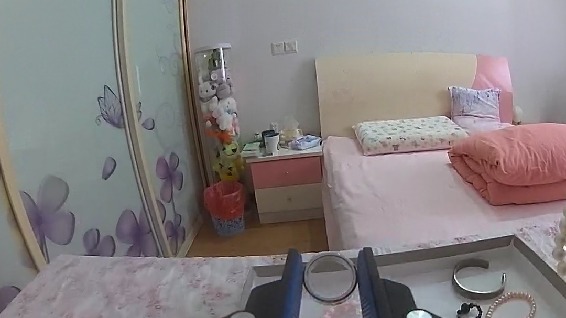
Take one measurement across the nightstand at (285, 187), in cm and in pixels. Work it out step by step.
Physical size ≈ 46.4 cm
Edge pixels: (282, 148), (289, 220)
Size in the image = √((289 − 282)² + (220 − 148)²) = 72 px
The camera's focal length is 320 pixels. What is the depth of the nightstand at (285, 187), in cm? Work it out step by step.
Distance from the camera = focal length × physical size ÷ size in the image = 320 × 46.4 ÷ 72 = 206.2 cm
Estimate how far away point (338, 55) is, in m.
2.06
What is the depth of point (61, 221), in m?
0.78
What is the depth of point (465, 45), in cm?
209.8
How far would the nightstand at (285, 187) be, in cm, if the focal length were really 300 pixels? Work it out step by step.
Distance from the camera = focal length × physical size ÷ size in the image = 300 × 46.4 ÷ 72 = 193.3 cm
